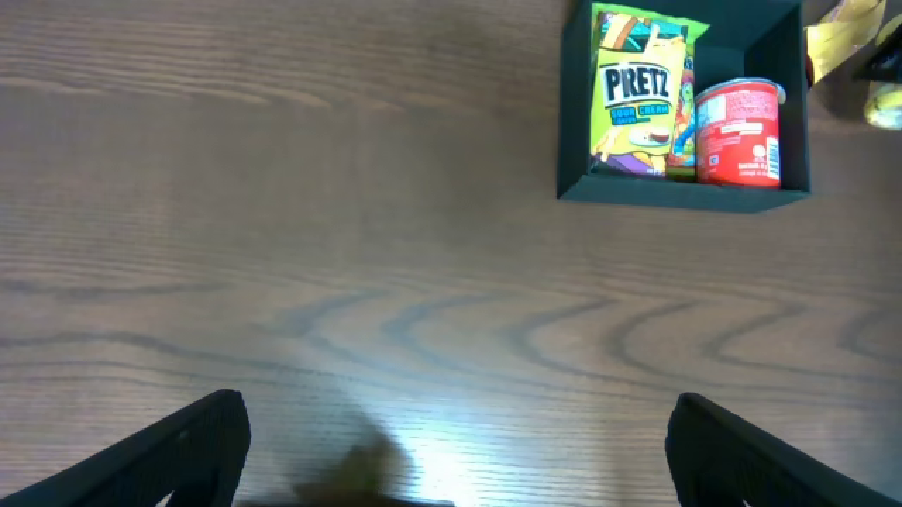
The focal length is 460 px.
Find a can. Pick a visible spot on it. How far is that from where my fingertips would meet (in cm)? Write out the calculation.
Where the fingertips would meet: pixel (451, 416), depth ≈ 9.5 cm
Can: pixel (737, 104), depth ≈ 40.4 cm
Ahead = object depth − fingertip depth = 40.4 − 9.5 = 30.9 cm
Right of the fingertips ≈ 25.2 cm
Down from the fingertips ≈ -16.7 cm
Distance = √(ahead² + right² + down²) = √(30.9² + 25.2² + (-16.7)²) = 43.2 cm
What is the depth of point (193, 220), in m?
0.434
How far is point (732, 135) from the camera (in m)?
0.404
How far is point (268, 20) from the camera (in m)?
0.465
